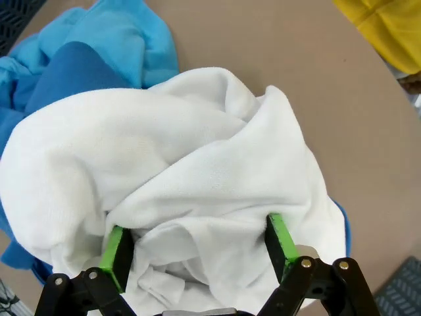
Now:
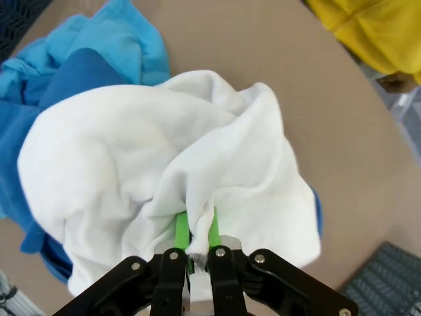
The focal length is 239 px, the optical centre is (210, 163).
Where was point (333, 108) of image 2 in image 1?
[361, 111]
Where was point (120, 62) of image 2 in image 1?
[118, 57]
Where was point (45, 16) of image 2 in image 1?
[43, 11]
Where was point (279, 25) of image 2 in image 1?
[301, 17]
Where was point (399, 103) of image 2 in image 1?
[415, 105]
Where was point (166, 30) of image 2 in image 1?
[174, 22]
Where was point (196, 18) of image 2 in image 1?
[208, 9]
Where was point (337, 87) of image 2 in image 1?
[364, 87]
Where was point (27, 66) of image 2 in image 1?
[19, 64]
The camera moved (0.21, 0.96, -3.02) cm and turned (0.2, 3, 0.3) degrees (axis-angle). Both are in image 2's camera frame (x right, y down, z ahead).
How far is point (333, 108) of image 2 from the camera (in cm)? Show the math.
Same point in image 1: (361, 111)
Lens distortion: too large to triangulate
Depth ≈ 25.0 cm
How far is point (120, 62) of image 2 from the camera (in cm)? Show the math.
Same point in image 1: (118, 57)
Lens distortion: too large to triangulate
Depth ≈ 16.7 cm
